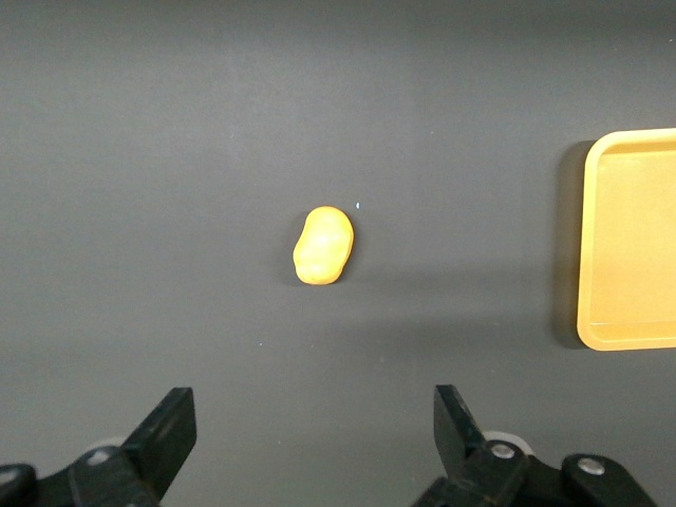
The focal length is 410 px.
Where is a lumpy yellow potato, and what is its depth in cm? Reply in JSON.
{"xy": [322, 248], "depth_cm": 46.6}
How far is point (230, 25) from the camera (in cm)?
46.4
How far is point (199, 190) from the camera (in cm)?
49.8
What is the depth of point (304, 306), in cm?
52.7
